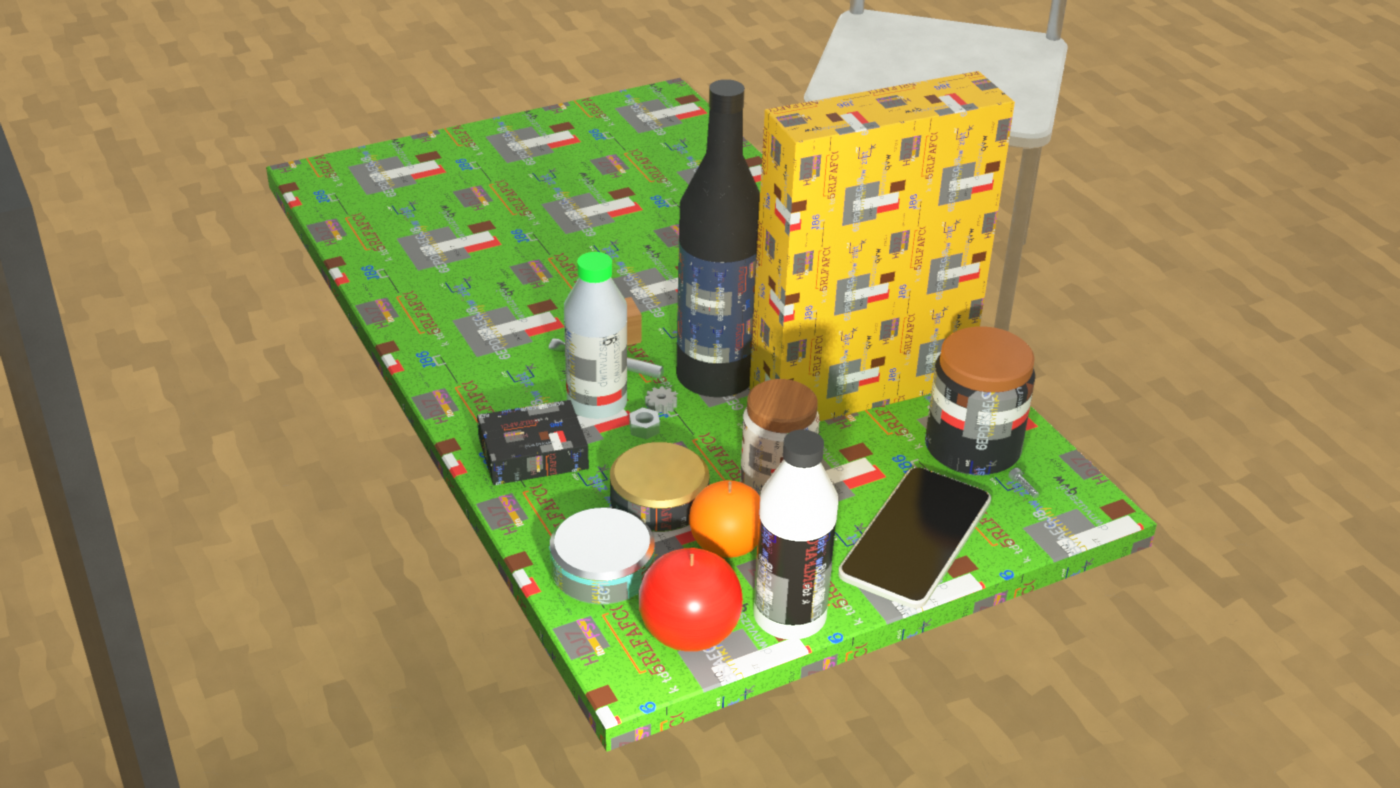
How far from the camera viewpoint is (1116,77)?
4081 millimetres

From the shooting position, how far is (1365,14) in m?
4.402

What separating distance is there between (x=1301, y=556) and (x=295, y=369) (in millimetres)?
1781

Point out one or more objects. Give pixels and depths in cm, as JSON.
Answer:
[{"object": "nut", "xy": [644, 423], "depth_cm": 153.5}, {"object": "can", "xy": [601, 555], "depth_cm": 134.5}]

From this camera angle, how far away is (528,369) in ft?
5.234

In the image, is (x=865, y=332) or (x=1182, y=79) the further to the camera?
(x=1182, y=79)

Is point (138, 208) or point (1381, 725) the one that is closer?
point (1381, 725)

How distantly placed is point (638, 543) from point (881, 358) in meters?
0.314

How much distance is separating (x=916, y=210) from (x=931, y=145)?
0.062m

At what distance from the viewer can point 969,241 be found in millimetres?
1485

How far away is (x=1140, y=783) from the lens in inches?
93.04

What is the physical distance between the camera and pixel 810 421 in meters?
1.397

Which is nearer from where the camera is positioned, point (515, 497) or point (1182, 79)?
point (515, 497)

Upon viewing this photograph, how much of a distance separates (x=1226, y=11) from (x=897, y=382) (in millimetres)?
3239

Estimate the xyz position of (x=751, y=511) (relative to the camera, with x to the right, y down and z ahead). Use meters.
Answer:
(0.042, 0.096, 1.366)

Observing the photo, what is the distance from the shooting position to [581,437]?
1.473 m

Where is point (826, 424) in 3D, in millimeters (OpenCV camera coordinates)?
(116, 28, 1541)

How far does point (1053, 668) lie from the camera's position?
253.3 centimetres
